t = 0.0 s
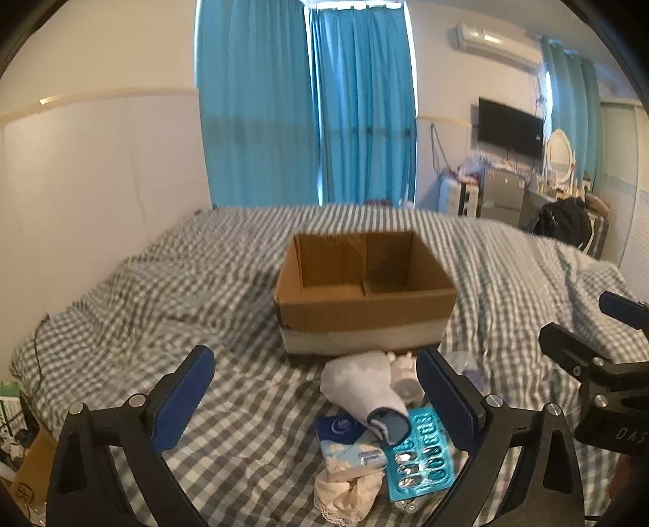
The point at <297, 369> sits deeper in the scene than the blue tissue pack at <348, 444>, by 12 centimetres.
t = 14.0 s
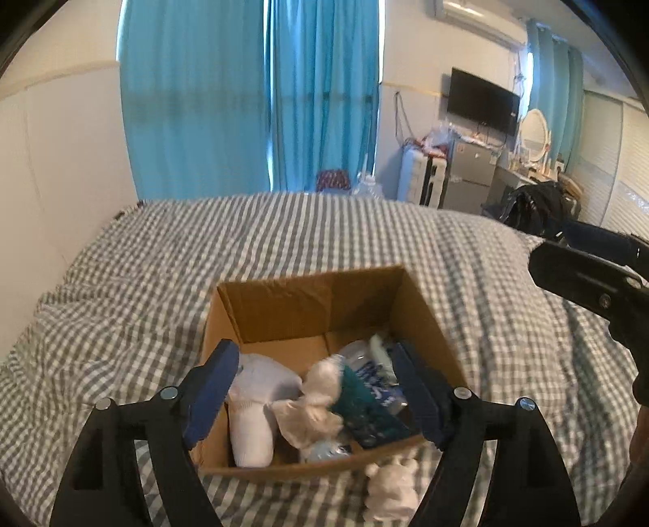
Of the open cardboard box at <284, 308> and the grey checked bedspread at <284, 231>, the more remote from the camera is the grey checked bedspread.
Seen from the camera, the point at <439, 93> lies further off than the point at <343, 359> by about 117 centimetres.
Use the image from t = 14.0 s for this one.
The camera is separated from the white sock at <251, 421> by 18 centimetres.
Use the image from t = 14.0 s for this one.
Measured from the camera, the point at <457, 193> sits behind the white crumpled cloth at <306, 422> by 135 centimetres.
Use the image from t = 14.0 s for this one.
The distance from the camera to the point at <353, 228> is 46 centimetres.
